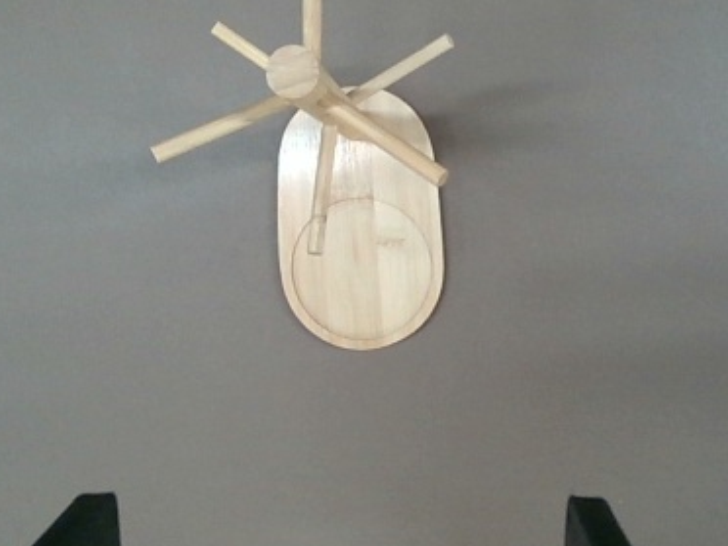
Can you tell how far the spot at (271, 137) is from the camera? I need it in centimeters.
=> 64.6cm.
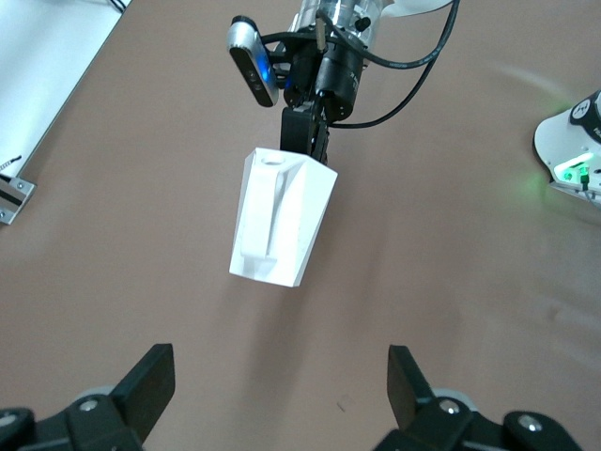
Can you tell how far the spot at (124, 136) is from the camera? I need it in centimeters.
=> 69.5cm.
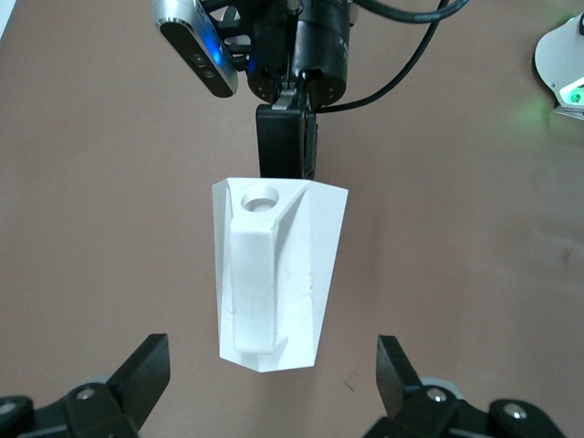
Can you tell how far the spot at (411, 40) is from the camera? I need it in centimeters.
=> 66.1cm.
